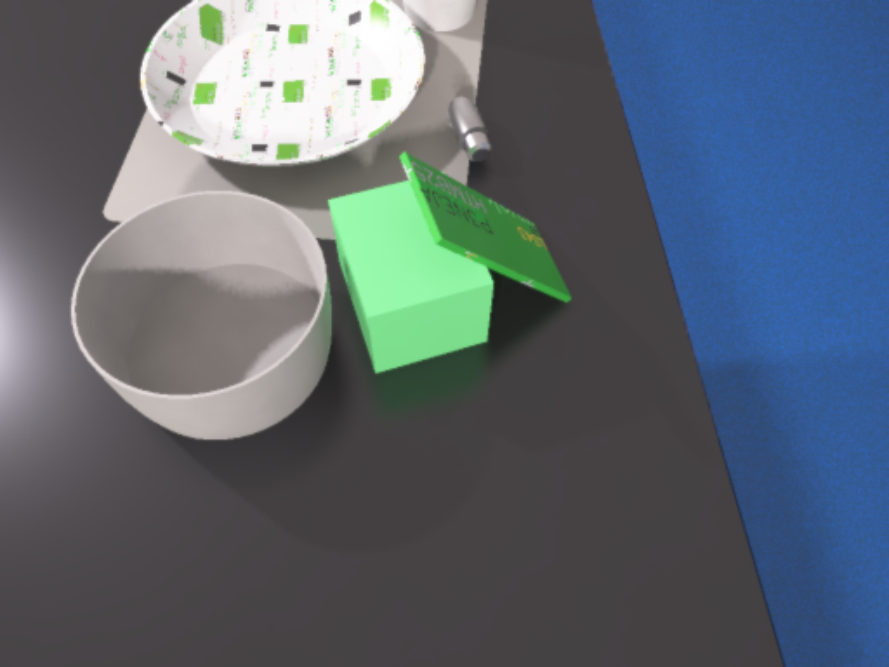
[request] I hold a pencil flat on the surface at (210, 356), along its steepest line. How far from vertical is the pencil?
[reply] roughly 90 degrees
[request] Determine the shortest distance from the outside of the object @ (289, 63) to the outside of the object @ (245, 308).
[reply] roughly 5.1 cm
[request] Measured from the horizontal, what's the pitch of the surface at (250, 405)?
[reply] roughly 87 degrees
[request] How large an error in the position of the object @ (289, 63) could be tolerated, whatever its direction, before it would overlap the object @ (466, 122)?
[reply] roughly 2.3 cm
